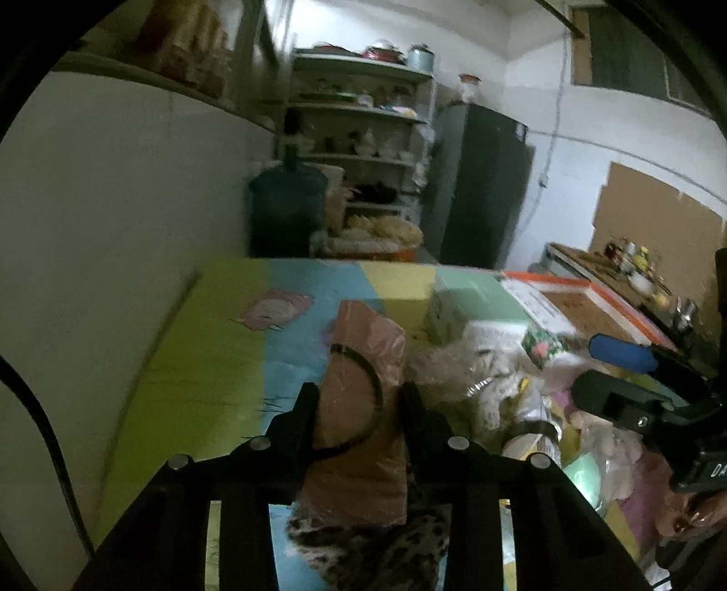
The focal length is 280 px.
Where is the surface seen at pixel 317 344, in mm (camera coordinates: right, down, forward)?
(-41, 26, 261)

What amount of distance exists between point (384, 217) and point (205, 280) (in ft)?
3.659

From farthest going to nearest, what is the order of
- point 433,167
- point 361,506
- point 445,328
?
point 433,167 → point 445,328 → point 361,506

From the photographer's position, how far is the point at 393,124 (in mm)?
1807

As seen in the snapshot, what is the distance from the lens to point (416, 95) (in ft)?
5.502

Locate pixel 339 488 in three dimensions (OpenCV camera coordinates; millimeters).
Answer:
(-7, 60, 84)

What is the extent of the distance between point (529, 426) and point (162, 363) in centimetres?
29.9

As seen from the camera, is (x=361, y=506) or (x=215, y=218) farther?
(x=215, y=218)

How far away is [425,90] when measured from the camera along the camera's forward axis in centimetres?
152.3

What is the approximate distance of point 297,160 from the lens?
826mm

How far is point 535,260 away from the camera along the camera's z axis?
1921 millimetres

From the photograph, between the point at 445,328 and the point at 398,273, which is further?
the point at 398,273

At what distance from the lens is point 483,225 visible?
2.000 m

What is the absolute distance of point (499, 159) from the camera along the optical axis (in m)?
1.653

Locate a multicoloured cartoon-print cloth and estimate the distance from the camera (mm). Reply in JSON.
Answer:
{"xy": [214, 346], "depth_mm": 241}

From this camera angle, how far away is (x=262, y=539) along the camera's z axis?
0.044 meters

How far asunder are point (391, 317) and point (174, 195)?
1.044ft

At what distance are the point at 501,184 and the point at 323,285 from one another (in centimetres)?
209.8
